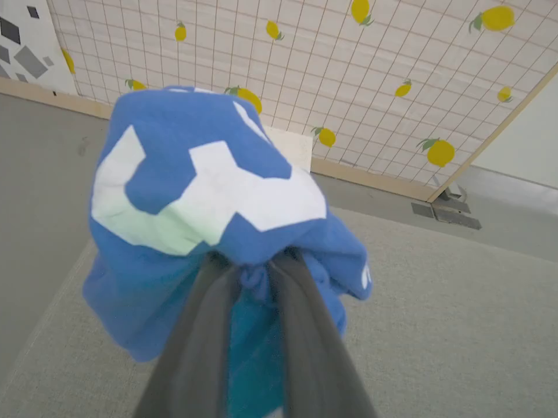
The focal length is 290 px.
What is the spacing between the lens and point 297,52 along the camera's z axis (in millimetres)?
701

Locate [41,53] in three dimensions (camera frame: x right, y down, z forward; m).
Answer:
(-0.714, -0.474, 0.740)

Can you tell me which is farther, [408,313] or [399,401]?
[408,313]

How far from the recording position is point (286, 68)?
736 mm

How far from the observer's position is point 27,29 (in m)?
0.69

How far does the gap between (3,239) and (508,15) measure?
1279 mm

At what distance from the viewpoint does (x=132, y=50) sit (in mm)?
723

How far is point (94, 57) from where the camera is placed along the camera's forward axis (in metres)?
0.74

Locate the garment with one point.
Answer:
(197, 185)

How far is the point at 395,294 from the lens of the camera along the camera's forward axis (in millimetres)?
365

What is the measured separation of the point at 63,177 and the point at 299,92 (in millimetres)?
742

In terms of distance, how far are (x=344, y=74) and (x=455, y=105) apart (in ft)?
0.98

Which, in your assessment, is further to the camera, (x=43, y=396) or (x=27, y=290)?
(x=27, y=290)

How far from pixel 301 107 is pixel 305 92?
0.05 m

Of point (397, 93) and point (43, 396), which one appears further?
point (397, 93)

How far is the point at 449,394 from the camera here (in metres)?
0.30

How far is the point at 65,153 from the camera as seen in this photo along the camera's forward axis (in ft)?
2.71

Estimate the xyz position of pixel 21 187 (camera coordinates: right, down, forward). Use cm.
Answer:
(-74.6, -6.1, 72.4)
